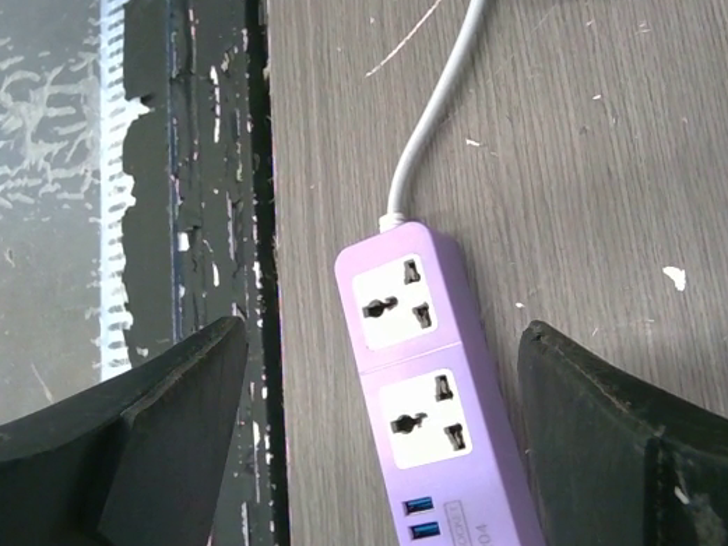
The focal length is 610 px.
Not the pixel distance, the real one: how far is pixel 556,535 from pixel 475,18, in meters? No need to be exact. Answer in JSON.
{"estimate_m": 0.23}

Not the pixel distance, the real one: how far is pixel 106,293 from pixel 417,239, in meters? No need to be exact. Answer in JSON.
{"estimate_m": 0.23}

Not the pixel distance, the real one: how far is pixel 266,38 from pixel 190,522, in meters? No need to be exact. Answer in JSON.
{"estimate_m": 0.31}

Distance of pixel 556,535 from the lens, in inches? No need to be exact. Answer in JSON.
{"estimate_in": 5}

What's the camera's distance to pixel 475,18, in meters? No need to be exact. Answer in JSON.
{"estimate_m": 0.28}

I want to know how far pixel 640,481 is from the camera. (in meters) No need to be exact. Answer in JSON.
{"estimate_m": 0.08}

